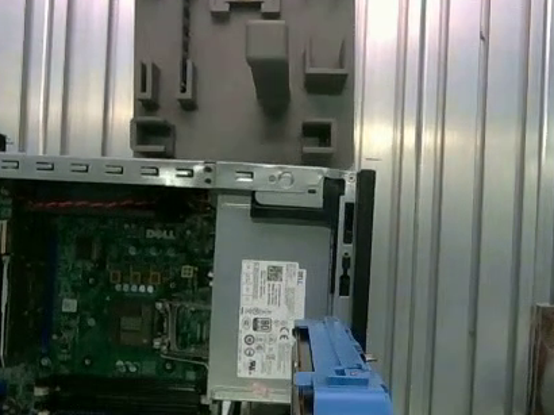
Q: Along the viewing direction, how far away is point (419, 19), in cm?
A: Along the camera's viewing axis, point (419, 19) is 52.6 cm out.
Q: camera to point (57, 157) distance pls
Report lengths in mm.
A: Along the camera's viewing axis, point (57, 157) is 347 mm out.
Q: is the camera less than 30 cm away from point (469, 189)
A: No
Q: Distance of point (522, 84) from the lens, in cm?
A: The range from the camera to point (522, 84) is 51.8 cm.
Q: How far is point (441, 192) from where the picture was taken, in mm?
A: Point (441, 192) sits 512 mm from the camera.
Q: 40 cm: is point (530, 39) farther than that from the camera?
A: Yes
